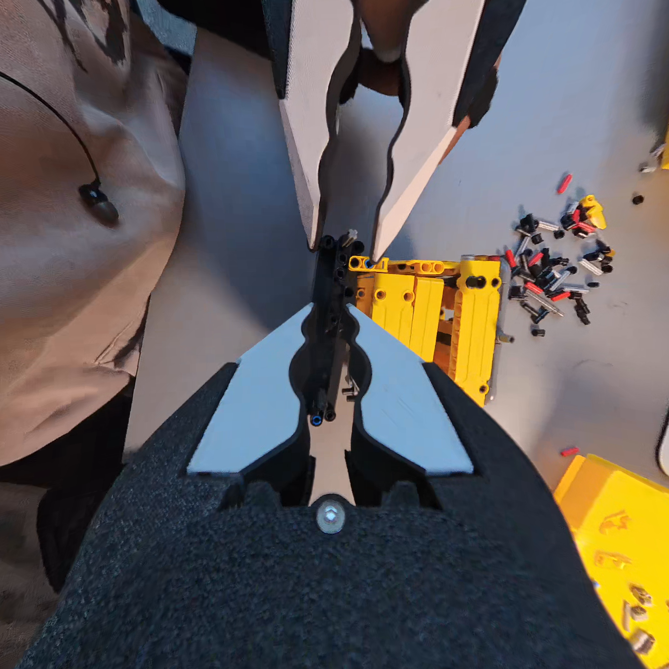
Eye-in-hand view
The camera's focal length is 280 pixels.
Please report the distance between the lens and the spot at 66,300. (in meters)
Roughly 0.180 m
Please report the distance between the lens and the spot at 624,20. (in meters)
Roughly 0.246 m
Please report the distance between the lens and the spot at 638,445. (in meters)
Roughly 0.280 m
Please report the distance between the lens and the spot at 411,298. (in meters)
Roughly 0.160 m
